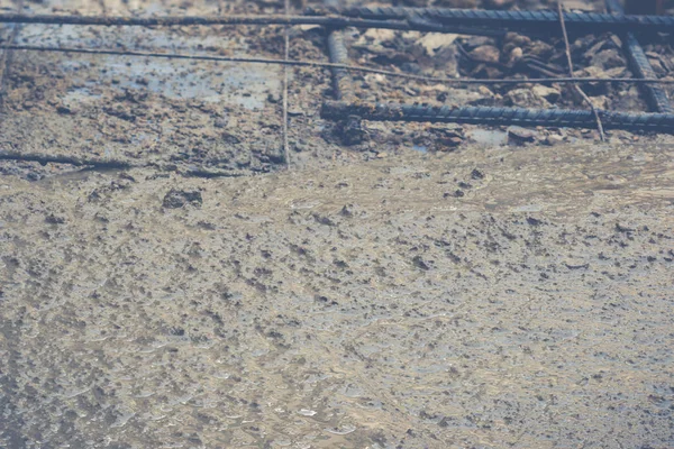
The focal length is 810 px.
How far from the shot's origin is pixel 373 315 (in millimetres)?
3348

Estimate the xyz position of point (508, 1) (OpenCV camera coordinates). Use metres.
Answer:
(1.31, -1.70, 6.21)

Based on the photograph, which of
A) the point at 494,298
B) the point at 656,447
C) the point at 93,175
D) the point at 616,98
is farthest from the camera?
the point at 616,98

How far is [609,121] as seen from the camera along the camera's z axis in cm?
489

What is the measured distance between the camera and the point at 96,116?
15.4 ft

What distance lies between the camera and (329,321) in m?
3.30

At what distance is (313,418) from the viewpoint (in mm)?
2900

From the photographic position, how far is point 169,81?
16.8ft

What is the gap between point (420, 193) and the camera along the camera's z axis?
161 inches

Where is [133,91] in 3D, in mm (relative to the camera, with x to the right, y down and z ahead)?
(-1246, -814, 4969)

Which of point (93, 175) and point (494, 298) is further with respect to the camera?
point (93, 175)

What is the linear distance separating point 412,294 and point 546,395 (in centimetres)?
71

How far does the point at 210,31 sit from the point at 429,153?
204 centimetres

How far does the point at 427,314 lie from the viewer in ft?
11.1

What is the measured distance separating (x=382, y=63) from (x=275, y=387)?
317cm

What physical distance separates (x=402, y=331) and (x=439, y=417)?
17.4 inches

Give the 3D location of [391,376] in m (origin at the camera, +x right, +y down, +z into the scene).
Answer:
(0.21, 0.58, 3.09)

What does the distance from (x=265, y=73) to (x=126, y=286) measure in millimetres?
2312

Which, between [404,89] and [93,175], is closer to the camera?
[93,175]

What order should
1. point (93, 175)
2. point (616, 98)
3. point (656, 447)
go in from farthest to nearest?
point (616, 98), point (93, 175), point (656, 447)

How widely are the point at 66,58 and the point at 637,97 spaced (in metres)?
3.71

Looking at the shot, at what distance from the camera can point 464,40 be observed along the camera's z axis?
19.1 feet

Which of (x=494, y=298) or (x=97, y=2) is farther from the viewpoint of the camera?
(x=97, y=2)
